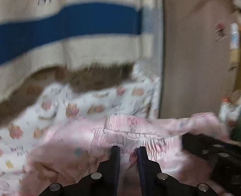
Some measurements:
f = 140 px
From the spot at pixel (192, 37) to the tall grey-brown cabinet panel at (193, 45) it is 2.1 cm.
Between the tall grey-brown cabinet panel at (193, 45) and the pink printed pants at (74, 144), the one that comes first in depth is the pink printed pants.
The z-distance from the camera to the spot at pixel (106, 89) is 32.0 cm.
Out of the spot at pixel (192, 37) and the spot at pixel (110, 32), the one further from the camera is the spot at pixel (192, 37).
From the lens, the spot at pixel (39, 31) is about 21.1 cm away.
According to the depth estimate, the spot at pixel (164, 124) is 18.1 cm from the camera.
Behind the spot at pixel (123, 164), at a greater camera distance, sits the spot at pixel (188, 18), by 16.9 cm.
